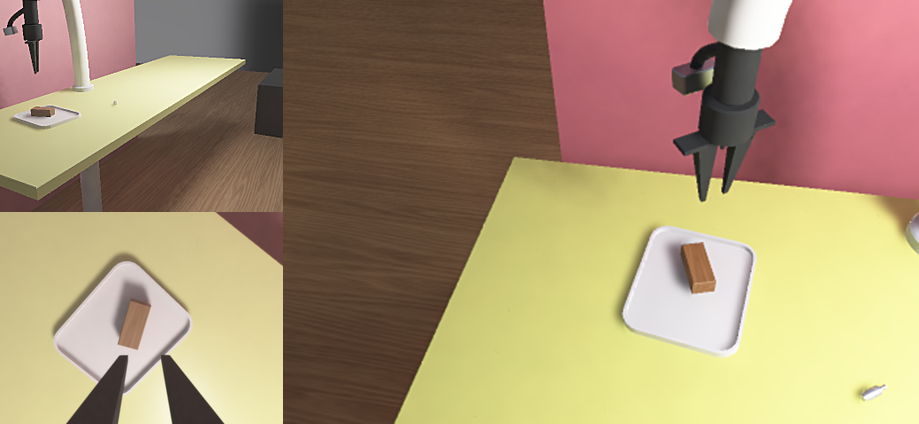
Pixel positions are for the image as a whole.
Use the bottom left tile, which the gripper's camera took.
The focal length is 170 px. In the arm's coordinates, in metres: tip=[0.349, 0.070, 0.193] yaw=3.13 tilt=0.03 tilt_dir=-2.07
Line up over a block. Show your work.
Block: pixel (134, 324)
Where the gripper would land: (143, 320)
Offset right in the image: about -0.012 m
Offset up in the image: about -0.005 m
Image right, in the arm's axes = (cos(yaw), sin(yaw)) = (cos(3.13), sin(3.13)) = (-1.000, 0.012)
Image up, in the arm's axes = (-sin(yaw), cos(yaw)) = (-0.012, -1.000)
Move = offset right * image right + offset up * image up = -0.012 * (-1.000, 0.012) + (-0.005) * (-0.012, -1.000) = (0.012, 0.005) m
New position = tip + move = (0.349, 0.070) + (0.012, 0.005) = (0.361, 0.075) m
Length of the move = sqrt(0.012^2 + 0.005^2) = 0.013 m
Lined up before moving (within 0.02 m)? 0.013 < 0.02, so yes
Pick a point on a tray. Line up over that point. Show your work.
Tray: pixel (105, 322)
Where the gripper would land: (143, 320)
Offset right in the image: about -0.059 m
Offset up in the image: about -0.010 m
Image right, in the arm's axes = (cos(yaw), sin(yaw)) = (cos(3.13), sin(3.13)) = (-1.000, 0.012)
Image up, in the arm's axes = (-sin(yaw), cos(yaw)) = (-0.012, -1.000)
Move = offset right * image right + offset up * image up = -0.059 * (-1.000, 0.012) + (-0.010) * (-0.012, -1.000) = (0.059, 0.009) m
New position = tip + move = (0.349, 0.070) + (0.059, 0.009) = (0.408, 0.079) m
Length of the move = sqrt(0.059^2 + 0.009^2) = 0.060 m
Lined up before moving (within 0.02 m)? 0.060 >= 0.02, so no
